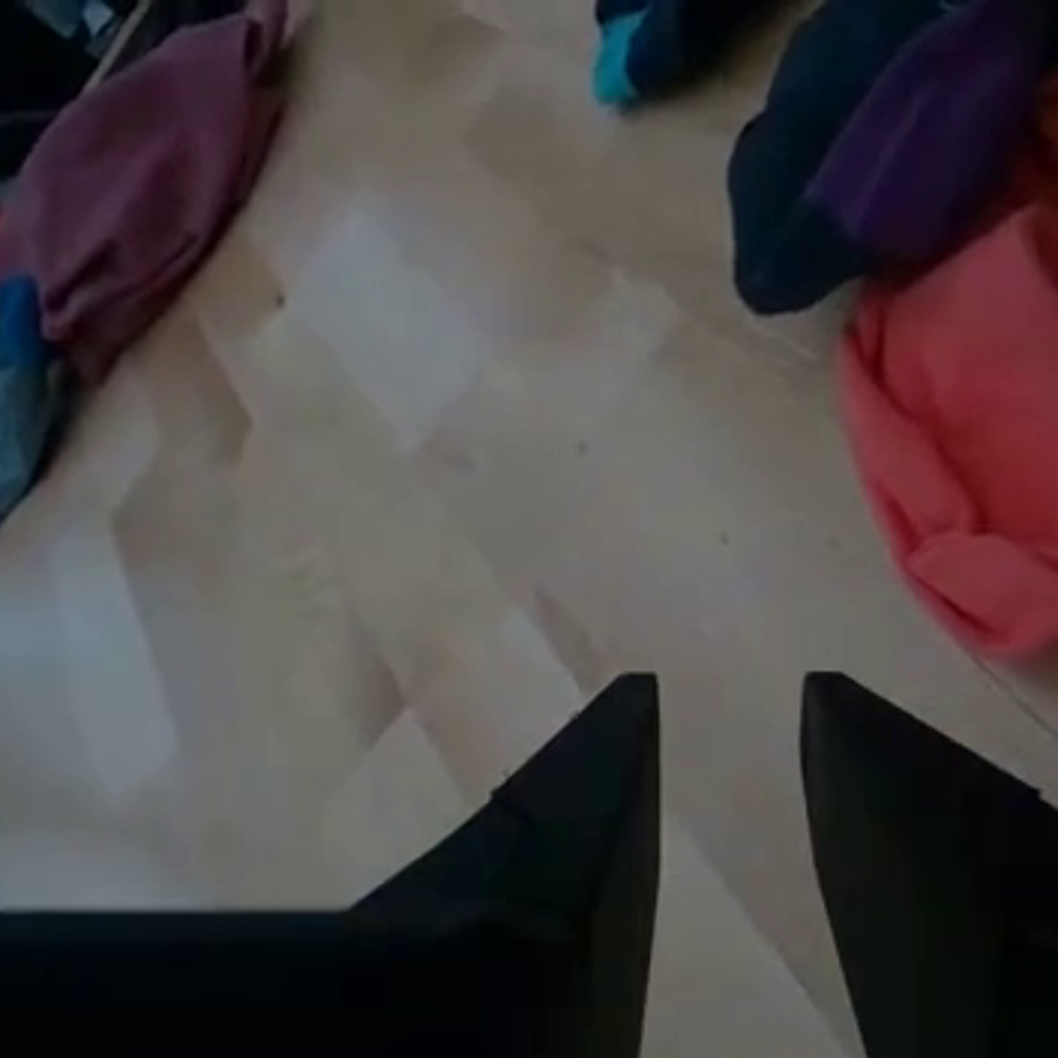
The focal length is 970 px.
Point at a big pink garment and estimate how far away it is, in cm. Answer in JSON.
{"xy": [151, 151], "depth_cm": 43.3}
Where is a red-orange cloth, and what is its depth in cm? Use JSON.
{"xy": [996, 418], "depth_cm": 16.9}
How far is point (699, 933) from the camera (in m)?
0.194
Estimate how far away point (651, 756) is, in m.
0.088
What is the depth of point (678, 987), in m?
0.193
